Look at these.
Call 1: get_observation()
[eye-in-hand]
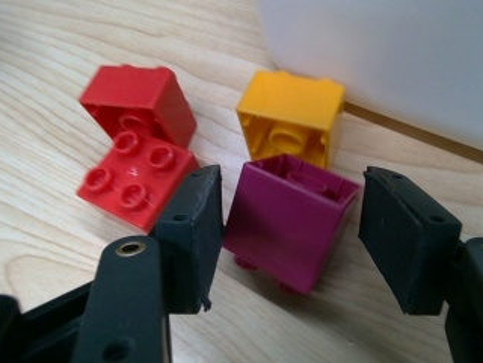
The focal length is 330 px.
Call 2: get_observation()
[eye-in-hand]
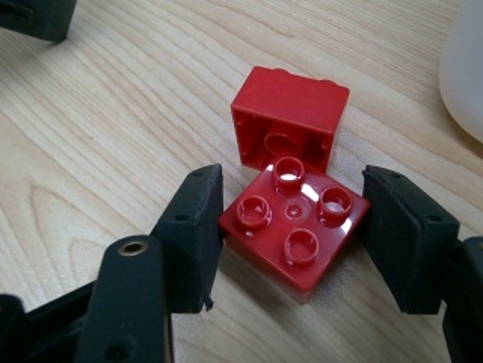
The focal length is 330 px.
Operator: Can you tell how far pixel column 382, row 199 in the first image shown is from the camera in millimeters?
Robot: 81 millimetres
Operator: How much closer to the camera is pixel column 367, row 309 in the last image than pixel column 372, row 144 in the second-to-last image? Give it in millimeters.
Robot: 32 millimetres
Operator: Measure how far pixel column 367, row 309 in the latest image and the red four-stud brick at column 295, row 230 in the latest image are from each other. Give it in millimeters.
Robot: 43 millimetres
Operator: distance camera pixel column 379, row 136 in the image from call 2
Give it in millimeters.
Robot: 123 millimetres
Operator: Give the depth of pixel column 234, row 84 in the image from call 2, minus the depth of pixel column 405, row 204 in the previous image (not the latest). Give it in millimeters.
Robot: 74 millimetres
